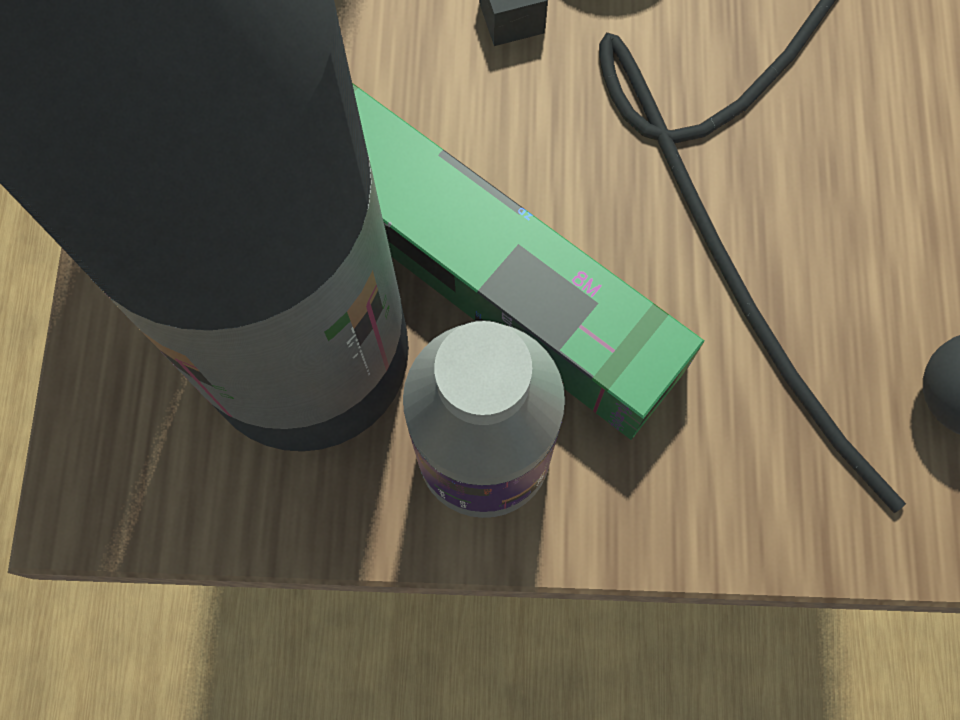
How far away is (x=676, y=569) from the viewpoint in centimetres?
42.6

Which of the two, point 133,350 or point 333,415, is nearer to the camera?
point 333,415

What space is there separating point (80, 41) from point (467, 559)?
28.0cm

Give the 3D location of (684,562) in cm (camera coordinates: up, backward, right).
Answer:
(-8.1, -42.7, 8.2)

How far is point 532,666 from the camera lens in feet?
4.193

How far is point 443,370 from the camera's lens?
32.6 centimetres

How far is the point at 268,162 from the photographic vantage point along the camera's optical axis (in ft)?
0.745

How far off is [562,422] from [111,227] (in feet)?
0.818

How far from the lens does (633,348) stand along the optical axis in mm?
414

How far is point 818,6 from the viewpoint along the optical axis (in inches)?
19.55

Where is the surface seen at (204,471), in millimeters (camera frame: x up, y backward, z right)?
(-46, -439, -113)

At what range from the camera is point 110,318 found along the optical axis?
459 millimetres

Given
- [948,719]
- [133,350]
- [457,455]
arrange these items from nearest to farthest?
[457,455]
[133,350]
[948,719]

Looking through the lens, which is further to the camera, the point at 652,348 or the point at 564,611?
the point at 564,611

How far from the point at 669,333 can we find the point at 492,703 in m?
0.949

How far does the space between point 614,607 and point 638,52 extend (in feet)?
3.021

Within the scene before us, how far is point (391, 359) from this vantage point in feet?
1.344
